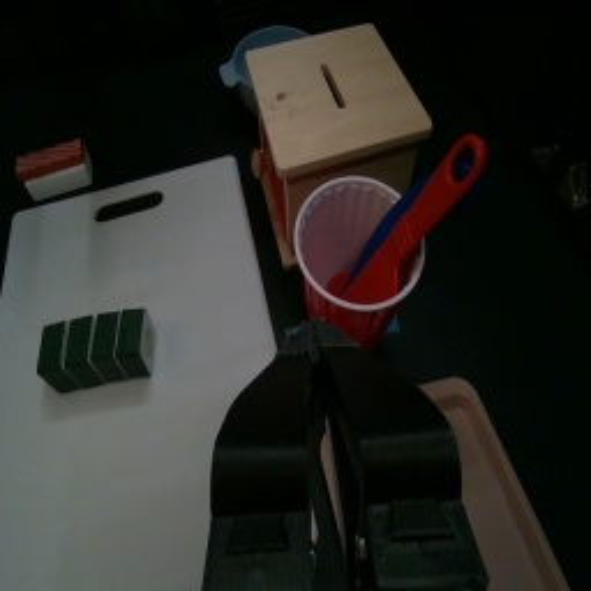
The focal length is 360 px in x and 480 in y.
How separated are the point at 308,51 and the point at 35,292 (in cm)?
35.5

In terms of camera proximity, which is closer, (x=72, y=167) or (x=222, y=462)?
(x=222, y=462)

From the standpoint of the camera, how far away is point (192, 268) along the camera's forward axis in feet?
1.32

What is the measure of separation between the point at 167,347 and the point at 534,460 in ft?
1.14

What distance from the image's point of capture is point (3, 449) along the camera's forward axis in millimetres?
320

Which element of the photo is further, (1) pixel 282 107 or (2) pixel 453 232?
(2) pixel 453 232

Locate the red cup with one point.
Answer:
[356, 250]

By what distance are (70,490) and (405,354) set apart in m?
0.32

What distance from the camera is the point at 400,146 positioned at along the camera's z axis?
0.34 meters

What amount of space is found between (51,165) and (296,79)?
1.038 ft

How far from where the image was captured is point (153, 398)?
0.34m

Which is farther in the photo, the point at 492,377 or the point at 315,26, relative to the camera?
the point at 315,26

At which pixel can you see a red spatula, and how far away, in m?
[425, 197], 0.248 m

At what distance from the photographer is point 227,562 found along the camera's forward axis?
67 millimetres

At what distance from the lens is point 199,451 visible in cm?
31.7

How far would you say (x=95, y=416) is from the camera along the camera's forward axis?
13.05 inches

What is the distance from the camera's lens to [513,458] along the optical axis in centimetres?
31.5

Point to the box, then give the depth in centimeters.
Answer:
[342,105], 35.2 centimeters

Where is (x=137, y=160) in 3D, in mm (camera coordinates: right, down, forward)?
(-215, -134, 485)

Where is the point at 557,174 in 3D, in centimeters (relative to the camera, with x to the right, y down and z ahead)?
(31.6, -10.9, 43.7)
